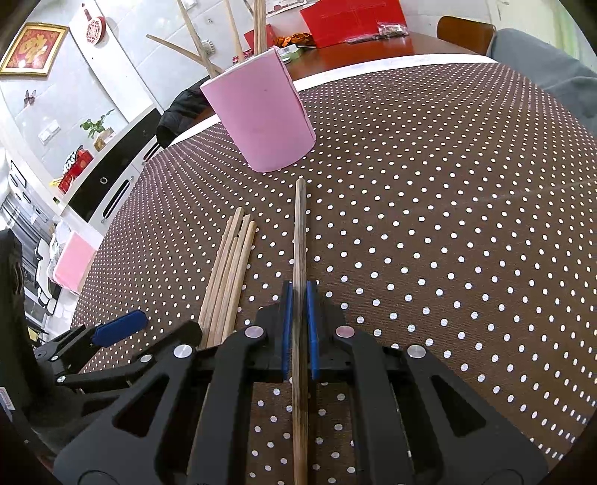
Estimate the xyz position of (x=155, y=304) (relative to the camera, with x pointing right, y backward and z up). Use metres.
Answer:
(-0.134, -0.175, -0.069)

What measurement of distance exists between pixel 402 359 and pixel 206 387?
0.068 meters

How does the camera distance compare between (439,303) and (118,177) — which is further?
(118,177)

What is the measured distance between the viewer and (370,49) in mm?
471

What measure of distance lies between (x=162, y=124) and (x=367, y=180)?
2.507 feet

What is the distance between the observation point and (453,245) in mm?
110

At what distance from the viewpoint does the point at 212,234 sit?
0.199m

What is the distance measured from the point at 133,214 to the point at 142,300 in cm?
21.5

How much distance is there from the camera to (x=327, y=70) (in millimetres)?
415

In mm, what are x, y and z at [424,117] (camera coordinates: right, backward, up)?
(125, -187, 113)

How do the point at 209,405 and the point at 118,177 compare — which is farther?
the point at 118,177

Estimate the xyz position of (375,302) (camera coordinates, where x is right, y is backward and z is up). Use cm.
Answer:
(3.9, -11.2, -3.8)

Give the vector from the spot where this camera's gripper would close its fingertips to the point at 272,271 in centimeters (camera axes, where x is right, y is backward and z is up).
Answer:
(-1.9, -2.1, 0.9)

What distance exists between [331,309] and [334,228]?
67mm

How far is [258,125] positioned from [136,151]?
1297 mm

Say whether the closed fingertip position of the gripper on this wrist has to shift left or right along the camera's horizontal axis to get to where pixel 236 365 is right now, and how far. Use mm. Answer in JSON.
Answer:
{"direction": "left", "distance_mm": 21}

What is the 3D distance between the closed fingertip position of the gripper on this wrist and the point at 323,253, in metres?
0.029

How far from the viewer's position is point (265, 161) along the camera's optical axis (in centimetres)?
21.5

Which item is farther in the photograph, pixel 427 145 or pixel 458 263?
pixel 427 145

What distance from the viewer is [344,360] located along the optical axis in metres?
0.068

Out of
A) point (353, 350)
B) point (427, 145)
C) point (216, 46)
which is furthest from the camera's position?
point (216, 46)

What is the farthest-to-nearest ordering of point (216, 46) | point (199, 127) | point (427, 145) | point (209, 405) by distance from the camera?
point (216, 46) > point (199, 127) > point (427, 145) > point (209, 405)

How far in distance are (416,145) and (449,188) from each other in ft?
0.186

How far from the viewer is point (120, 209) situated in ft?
1.260

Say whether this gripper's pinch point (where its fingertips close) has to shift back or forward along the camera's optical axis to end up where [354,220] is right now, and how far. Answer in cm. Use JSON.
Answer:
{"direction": "forward", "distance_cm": 2.0}

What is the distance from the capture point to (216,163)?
0.964 ft

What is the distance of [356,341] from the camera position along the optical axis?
72 millimetres
